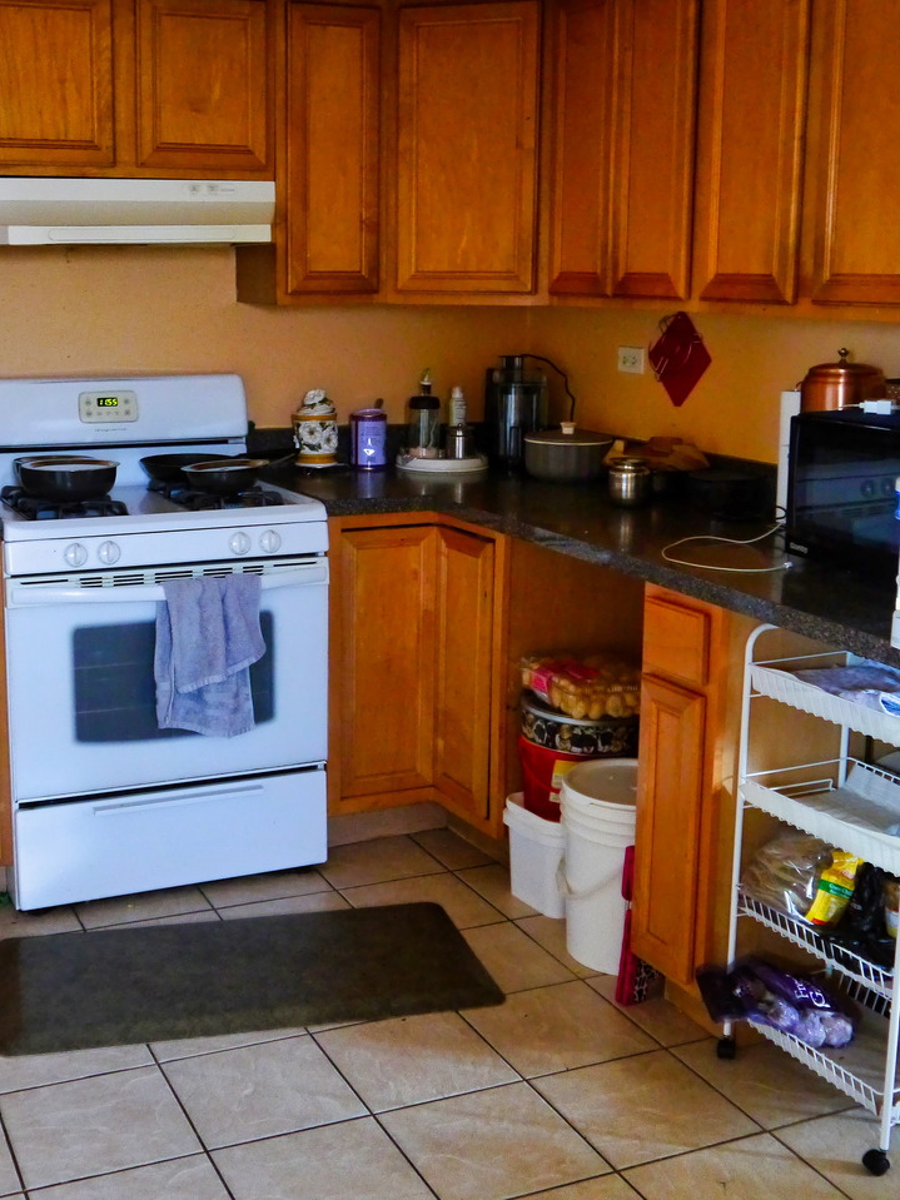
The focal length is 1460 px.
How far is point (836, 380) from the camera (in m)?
2.907
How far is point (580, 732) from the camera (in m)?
3.335
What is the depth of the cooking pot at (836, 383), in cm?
297.6
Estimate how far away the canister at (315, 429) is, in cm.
407.2
